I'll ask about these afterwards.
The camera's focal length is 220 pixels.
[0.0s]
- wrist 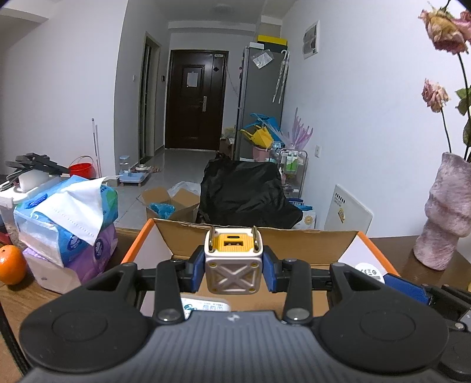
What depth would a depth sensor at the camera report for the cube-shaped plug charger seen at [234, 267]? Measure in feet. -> around 0.4 ft
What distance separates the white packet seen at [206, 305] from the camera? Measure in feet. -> around 0.7 ft
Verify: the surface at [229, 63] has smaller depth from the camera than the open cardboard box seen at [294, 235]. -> no
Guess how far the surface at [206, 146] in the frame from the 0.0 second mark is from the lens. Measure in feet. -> around 14.6 ft
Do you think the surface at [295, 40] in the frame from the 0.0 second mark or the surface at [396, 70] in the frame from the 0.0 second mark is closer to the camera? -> the surface at [396, 70] in the frame from the 0.0 second mark
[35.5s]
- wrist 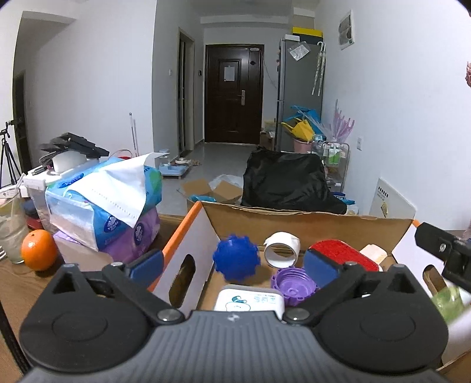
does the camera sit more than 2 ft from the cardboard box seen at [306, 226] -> no
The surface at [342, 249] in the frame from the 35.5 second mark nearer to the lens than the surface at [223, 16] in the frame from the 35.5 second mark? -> yes
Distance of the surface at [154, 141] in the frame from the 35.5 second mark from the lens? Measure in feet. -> around 8.0 ft
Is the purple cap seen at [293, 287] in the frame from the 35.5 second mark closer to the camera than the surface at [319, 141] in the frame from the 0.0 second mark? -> yes
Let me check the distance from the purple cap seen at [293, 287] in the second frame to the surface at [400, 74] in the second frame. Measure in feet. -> around 4.2 ft
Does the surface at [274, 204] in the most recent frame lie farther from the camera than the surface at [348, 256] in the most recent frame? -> yes
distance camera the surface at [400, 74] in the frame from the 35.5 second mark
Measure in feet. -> around 2.7 ft
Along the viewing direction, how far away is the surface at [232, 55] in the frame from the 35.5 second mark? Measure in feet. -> around 12.3 ft
